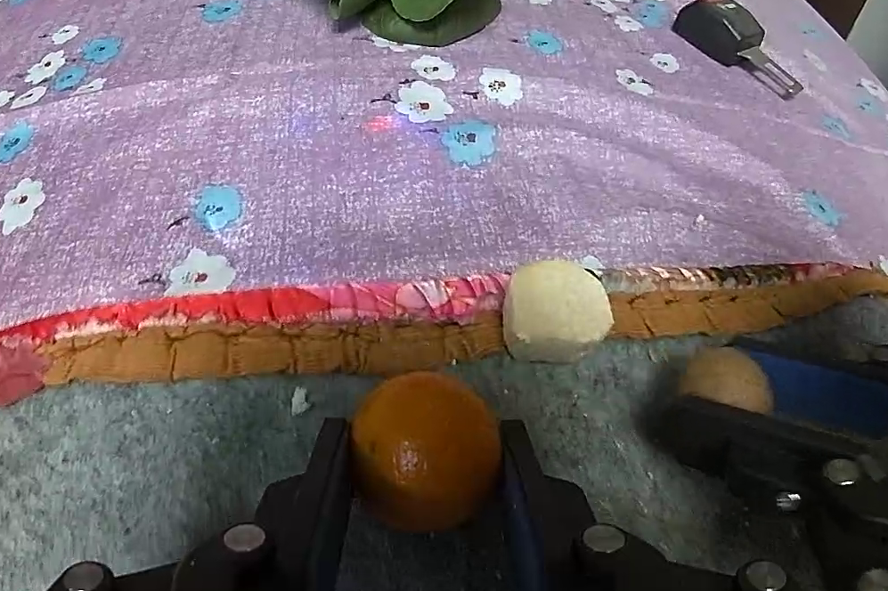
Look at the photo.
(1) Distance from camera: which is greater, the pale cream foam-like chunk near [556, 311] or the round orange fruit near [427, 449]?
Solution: The pale cream foam-like chunk is deeper.
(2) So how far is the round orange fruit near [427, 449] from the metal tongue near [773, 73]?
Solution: Straight line: 31.4cm.
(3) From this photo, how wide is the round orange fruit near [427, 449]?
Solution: 2.9cm or so.
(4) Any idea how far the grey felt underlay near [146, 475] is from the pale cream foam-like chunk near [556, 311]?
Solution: Best guess: 10.8cm.
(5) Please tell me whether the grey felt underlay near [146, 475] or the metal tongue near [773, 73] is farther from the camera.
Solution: It's the metal tongue.
